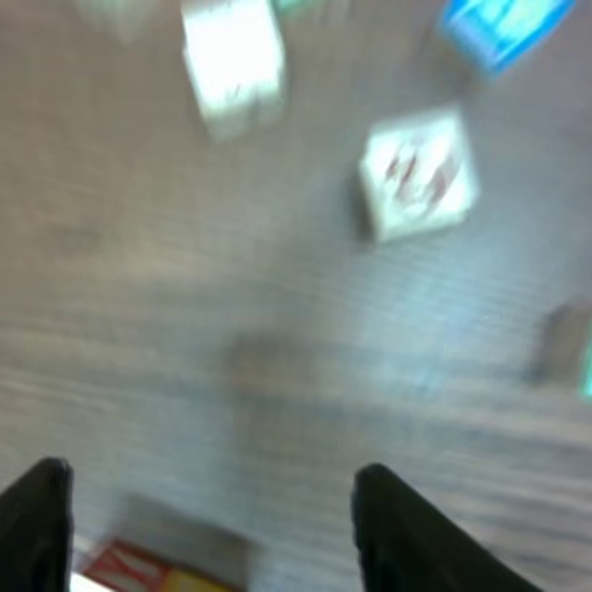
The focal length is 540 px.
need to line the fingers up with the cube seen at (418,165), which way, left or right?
Right, no doubt.

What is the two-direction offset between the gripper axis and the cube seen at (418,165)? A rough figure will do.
The gripper should go 6 cm to the right and 4 cm up.

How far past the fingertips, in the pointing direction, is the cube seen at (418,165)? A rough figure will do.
Estimated 11 cm.

